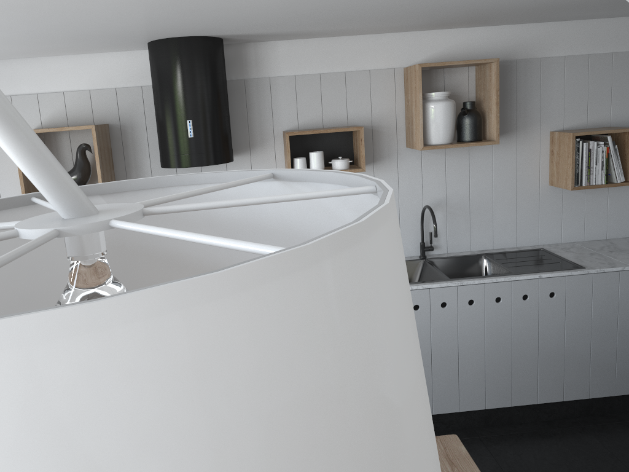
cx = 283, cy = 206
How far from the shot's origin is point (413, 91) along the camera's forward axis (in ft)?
10.3

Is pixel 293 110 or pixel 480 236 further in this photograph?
pixel 480 236

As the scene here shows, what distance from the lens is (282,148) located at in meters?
3.34

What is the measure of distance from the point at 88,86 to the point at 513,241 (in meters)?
2.84

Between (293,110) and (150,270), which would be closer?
(150,270)

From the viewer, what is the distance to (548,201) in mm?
3508

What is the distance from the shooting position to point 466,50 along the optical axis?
10.9ft

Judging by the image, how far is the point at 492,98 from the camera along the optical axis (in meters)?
3.14

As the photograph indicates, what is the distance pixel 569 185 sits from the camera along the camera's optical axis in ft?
10.7

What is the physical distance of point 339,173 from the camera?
42 cm

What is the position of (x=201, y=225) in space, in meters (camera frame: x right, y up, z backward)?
(-0.08, -0.02, -0.55)

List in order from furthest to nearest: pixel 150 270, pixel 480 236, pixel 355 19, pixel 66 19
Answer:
pixel 480 236 → pixel 355 19 → pixel 66 19 → pixel 150 270

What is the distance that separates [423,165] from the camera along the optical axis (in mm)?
3417

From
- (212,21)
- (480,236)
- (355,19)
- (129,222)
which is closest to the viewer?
(129,222)

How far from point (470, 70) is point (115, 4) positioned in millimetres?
2244

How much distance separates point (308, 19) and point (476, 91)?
133cm

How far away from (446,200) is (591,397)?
4.59 feet

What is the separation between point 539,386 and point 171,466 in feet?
11.2

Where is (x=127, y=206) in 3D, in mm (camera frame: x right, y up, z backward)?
(-104, 0, -363)

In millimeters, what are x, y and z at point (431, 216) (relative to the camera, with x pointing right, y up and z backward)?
(950, -62, -3476)

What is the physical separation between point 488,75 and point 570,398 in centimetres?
192

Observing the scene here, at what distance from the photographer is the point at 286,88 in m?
3.28

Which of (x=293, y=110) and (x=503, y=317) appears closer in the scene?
(x=503, y=317)
